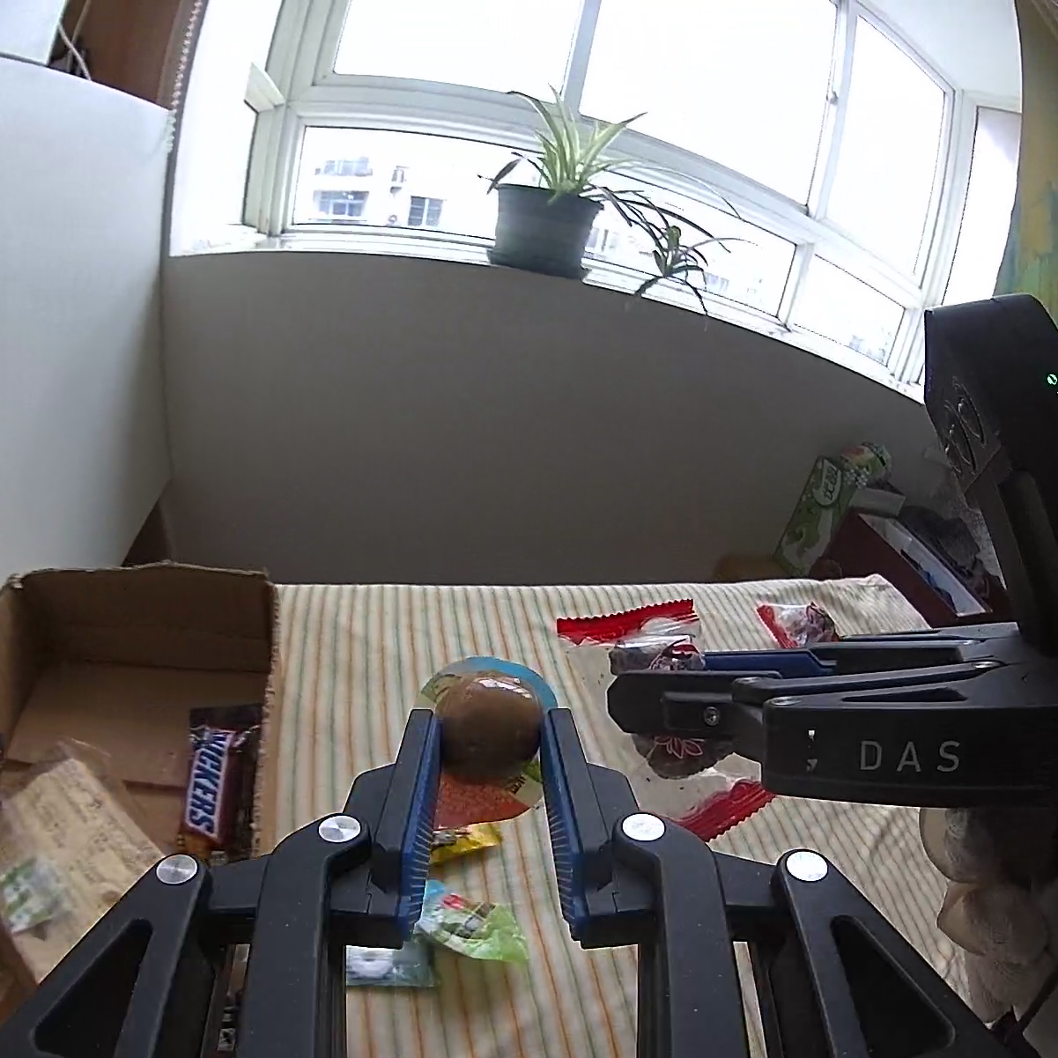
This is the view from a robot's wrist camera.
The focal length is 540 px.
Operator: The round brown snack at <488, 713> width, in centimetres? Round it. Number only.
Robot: 2
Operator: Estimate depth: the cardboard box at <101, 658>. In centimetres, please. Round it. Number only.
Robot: 25
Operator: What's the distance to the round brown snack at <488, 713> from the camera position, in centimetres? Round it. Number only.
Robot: 11
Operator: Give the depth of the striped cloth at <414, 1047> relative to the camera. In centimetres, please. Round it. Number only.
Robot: 14
